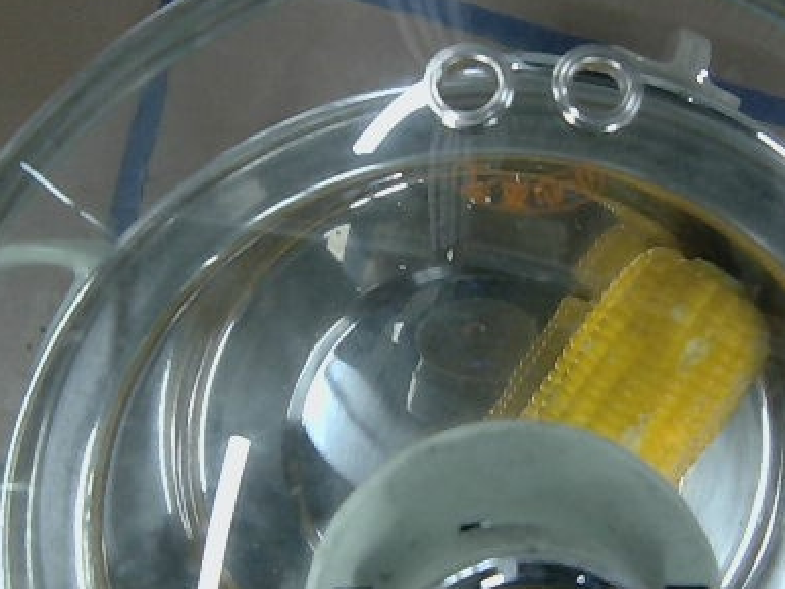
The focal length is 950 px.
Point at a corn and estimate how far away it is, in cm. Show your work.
Position in the image: (663, 355)
Edge pixels: (583, 319), (728, 413)
Size in the image = √((728 − 583)² + (413 − 319)²) = 173 px
True size ≈ 4.7 cm
Depth = focal length × true size ÷ size in the image = 950 × 4.7 ÷ 173 = 25.8 cm
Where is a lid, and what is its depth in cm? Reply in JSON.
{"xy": [319, 227], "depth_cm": 23.9}
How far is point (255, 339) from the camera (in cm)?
25.1
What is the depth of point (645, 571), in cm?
15.2
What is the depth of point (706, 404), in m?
0.256
